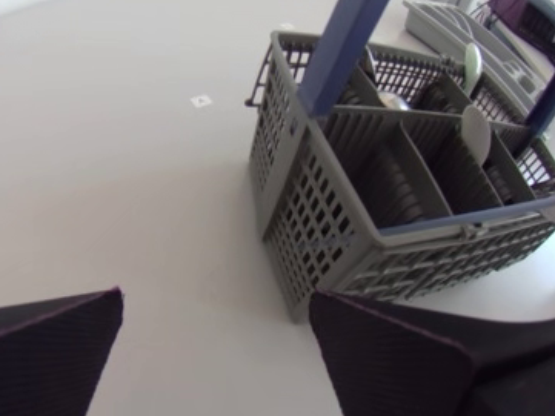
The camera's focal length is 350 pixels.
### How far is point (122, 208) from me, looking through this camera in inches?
around 9.3 inches

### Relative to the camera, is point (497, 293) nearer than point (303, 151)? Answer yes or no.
no

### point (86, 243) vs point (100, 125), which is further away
point (100, 125)

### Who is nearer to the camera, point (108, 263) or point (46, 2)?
point (108, 263)

